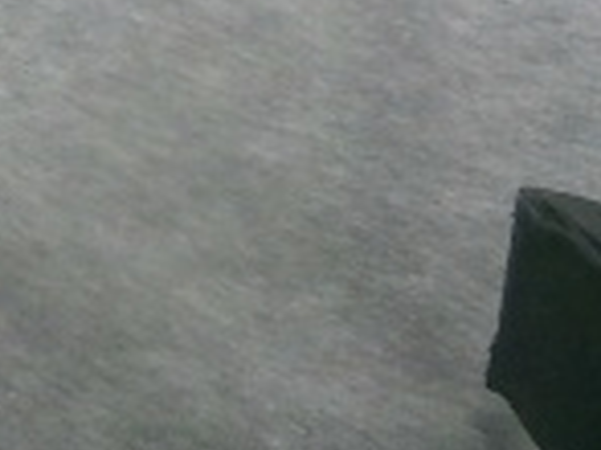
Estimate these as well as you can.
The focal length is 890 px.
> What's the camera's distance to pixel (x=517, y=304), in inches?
around 3.9 inches
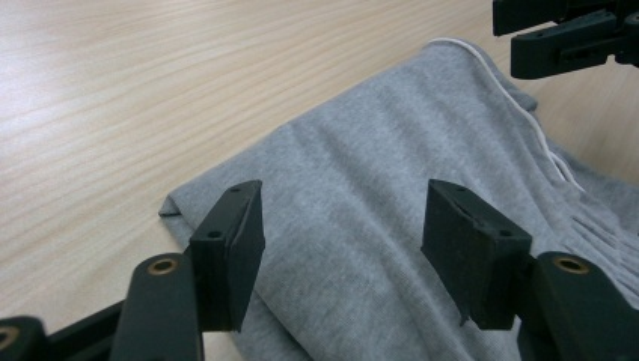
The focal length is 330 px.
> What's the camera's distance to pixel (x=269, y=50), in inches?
around 9.8 inches
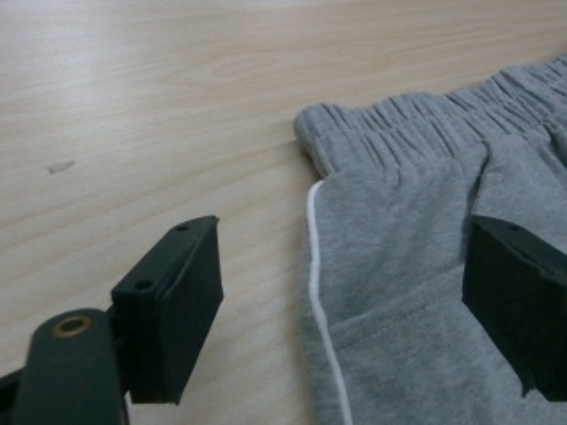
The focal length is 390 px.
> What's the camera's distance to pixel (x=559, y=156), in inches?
around 7.2 inches
